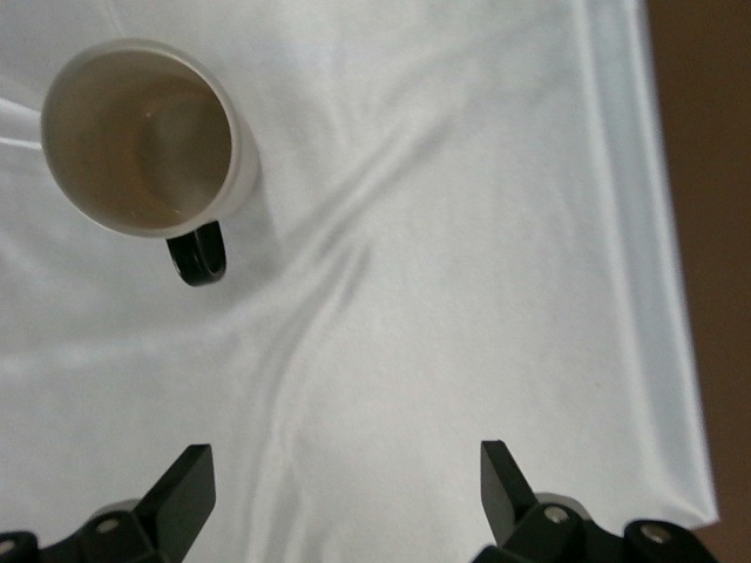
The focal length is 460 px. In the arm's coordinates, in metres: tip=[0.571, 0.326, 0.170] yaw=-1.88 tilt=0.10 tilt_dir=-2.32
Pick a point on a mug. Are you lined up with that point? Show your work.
Mug: at (141, 134)
Where the gripper would land: (340, 329)
Offset right in the picture ≈ -0.125 m
Offset up in the picture ≈ 0.136 m
Picture right, in the arm's axes = (cos(yaw), sin(yaw)) = (cos(-1.88), sin(-1.88)) = (-0.304, -0.953)
Picture up, in the arm's axes = (-sin(yaw), cos(yaw)) = (0.953, -0.304)
Move = offset right × picture right + offset up × picture up = -0.125 × (-0.304, -0.953) + 0.136 × (0.953, -0.304) = (0.168, 0.078) m
New position = tip + move = (0.571, 0.326) + (0.168, 0.078) = (0.739, 0.404) m
Length of the move = √(0.168² + 0.078²) = 0.185 m
Lined up (within 0.02 m)? 0.185 ≥ 0.02, so no
